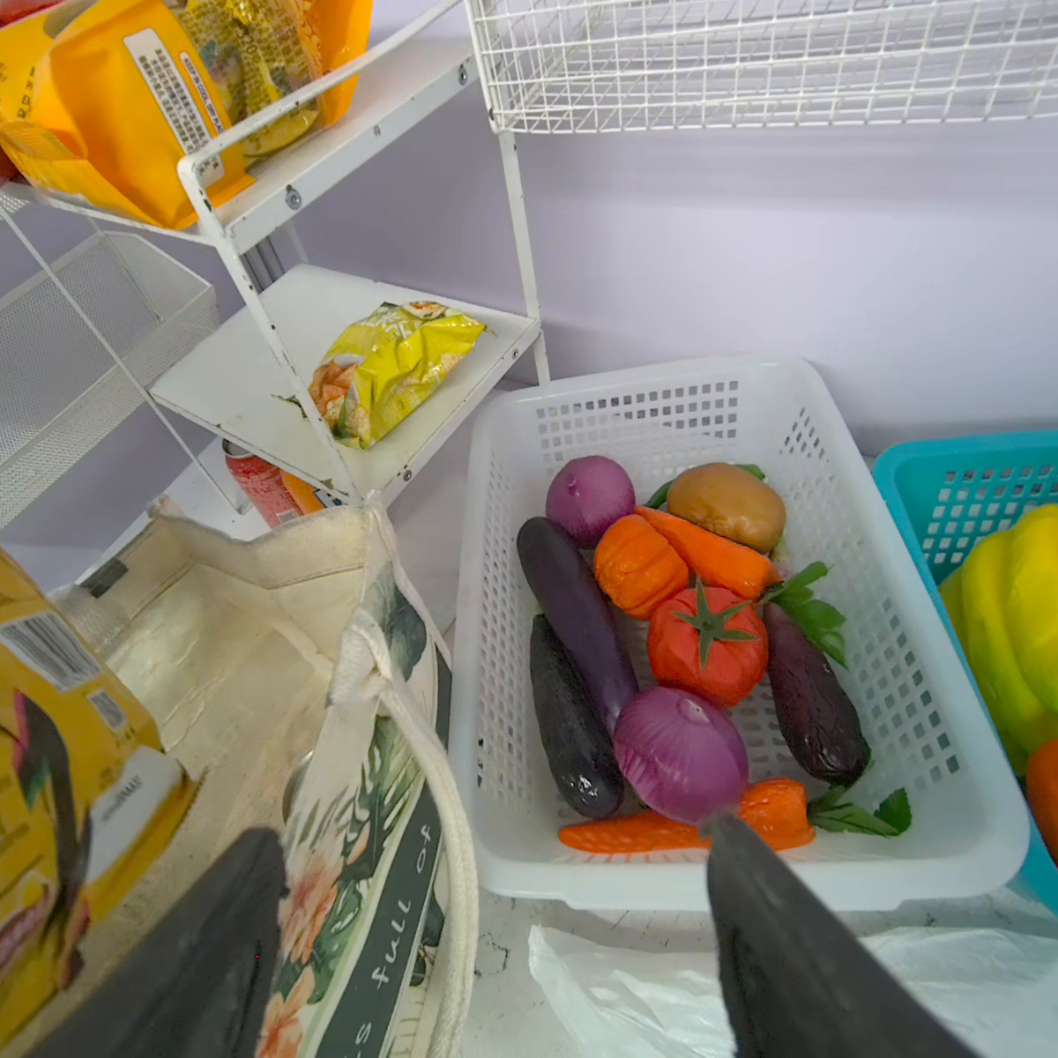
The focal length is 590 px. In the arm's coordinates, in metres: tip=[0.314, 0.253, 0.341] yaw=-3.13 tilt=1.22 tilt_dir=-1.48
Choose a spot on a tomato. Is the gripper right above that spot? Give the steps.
Tomato: at (704, 626)
Going straight down, the gripper lands at: (600, 1013)
Error right in the picture ≈ 0.092 m
Error up in the picture ≈ 0.179 m
Picture right, in the arm's axes = (cos(yaw), sin(yaw)) = (cos(-3.13), sin(-3.13)) = (-1.000, -0.012)
Picture up, in the arm's axes = (-sin(yaw), cos(yaw)) = (0.012, -1.000)
Move = error right * picture right + error up * picture up = 0.092 * (-1.000, -0.012) + 0.179 * (0.012, -1.000) = (-0.090, -0.180) m
Target = tip + move = (0.314, 0.253) + (-0.090, -0.180) = (0.224, 0.073) m
Length of the move = sqrt((-0.090)^2 + (-0.180)^2) = 0.201 m
Lined up (within 0.02 m)? 0.201 >= 0.02, so no
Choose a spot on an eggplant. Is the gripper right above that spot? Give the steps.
Eggplant: at (575, 736)
Going straight down, the gripper lands at: (600, 1013)
Error right in the picture ≈ 0.002 m
Error up in the picture ≈ 0.129 m
Picture right, in the arm's axes = (cos(yaw), sin(yaw)) = (cos(-3.13), sin(-3.13)) = (-1.000, -0.012)
Picture up, in the arm's axes = (-sin(yaw), cos(yaw)) = (0.012, -1.000)
Move = error right * picture right + error up * picture up = 0.002 * (-1.000, -0.012) + 0.129 * (0.012, -1.000) = (0.000, -0.129) m
Target = tip + move = (0.314, 0.253) + (0.000, -0.129) = (0.314, 0.124) m
Length of the move = sqrt(0.000^2 + (-0.129)^2) = 0.129 m
Lined up (within 0.02 m)? 0.129 >= 0.02, so no
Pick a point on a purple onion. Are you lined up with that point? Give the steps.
Purple onion: at (681, 751)
Going straight down, the gripper lands at: (600, 1013)
Error right in the picture ≈ 0.060 m
Error up in the picture ≈ 0.098 m
Picture right, in the arm's axes = (cos(yaw), sin(yaw)) = (cos(-3.13), sin(-3.13)) = (-1.000, -0.012)
Picture up, in the arm's axes = (-sin(yaw), cos(yaw)) = (0.012, -1.000)
Move = error right * picture right + error up * picture up = 0.060 * (-1.000, -0.012) + 0.098 * (0.012, -1.000) = (-0.059, -0.099) m
Target = tip + move = (0.314, 0.253) + (-0.059, -0.099) = (0.255, 0.154) m
Length of the move = sqrt((-0.059)^2 + (-0.099)^2) = 0.115 m
Lined up (within 0.02 m)? 0.115 >= 0.02, so no
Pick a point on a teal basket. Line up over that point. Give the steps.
Teal basket: at (963, 487)
Going straight down, the gripper lands at: (600, 1013)
Error right in the picture ≈ 0.274 m
Error up in the picture ≈ 0.246 m
Picture right, in the arm's axes = (cos(yaw), sin(yaw)) = (cos(-3.13), sin(-3.13)) = (-1.000, -0.012)
Picture up, in the arm's axes = (-sin(yaw), cos(yaw)) = (0.012, -1.000)
Move = error right * picture right + error up * picture up = 0.274 * (-1.000, -0.012) + 0.246 * (0.012, -1.000) = (-0.271, -0.249) m
Target = tip + move = (0.314, 0.253) + (-0.271, -0.249) = (0.043, 0.004) m
Length of the move = sqrt((-0.271)^2 + (-0.249)^2) = 0.368 m
Already lined up (within 0.02 m)? 0.368 >= 0.02, so no
